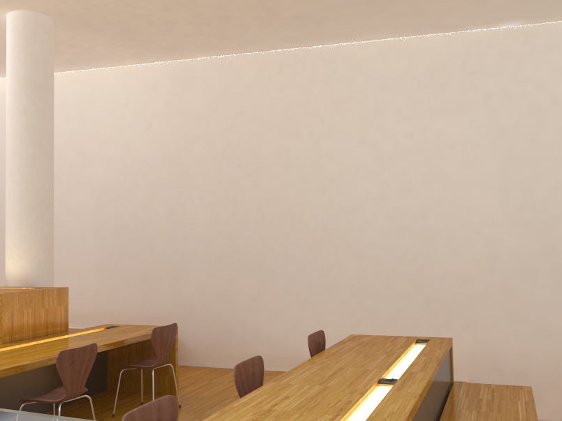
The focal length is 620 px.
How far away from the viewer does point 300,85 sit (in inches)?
260

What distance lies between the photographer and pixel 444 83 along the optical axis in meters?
6.10

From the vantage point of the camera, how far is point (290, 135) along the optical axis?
6.61m

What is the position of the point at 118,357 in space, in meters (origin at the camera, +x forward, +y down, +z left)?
(5.68, 1.36, 1.50)

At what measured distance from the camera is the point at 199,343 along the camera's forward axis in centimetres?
684

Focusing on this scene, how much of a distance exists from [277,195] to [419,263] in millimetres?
1641

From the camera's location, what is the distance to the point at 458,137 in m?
6.03

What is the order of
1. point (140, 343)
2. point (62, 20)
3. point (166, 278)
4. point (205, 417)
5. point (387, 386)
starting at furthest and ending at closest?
point (166, 278) > point (62, 20) > point (140, 343) > point (205, 417) > point (387, 386)

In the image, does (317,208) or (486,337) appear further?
(317,208)

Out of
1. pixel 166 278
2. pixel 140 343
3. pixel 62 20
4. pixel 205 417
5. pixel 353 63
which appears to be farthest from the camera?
pixel 166 278

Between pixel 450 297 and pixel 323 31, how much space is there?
113 inches

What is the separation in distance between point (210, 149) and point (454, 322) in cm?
317

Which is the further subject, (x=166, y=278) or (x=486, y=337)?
(x=166, y=278)

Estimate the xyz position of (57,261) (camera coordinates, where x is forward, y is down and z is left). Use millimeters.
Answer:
(7548, 627, 2742)

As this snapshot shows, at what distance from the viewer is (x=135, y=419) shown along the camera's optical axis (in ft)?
7.38

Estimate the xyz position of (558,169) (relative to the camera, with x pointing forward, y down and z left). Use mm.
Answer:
(5717, -376, -2528)

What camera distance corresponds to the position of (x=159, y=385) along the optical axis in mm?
5523

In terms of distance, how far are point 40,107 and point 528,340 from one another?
500 centimetres

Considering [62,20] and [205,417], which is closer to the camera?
[205,417]

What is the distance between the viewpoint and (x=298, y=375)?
10.8 ft

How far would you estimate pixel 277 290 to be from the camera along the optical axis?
21.5ft

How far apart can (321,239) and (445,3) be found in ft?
8.29

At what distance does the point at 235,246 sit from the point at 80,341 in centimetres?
241
